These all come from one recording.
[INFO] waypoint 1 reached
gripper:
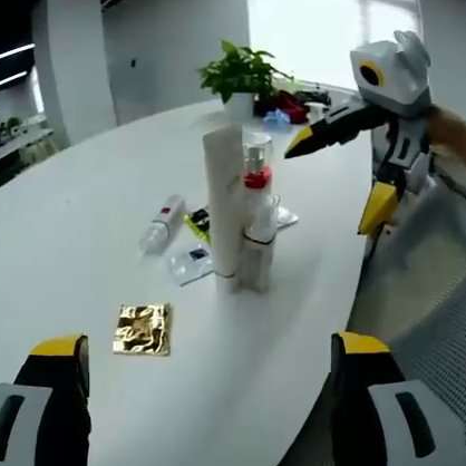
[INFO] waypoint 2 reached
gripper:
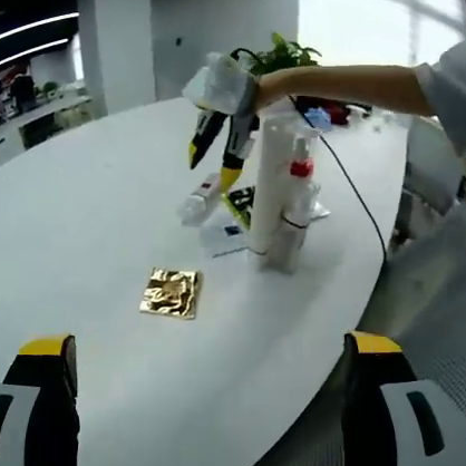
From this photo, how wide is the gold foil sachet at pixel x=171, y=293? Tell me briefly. Around 64 mm across.
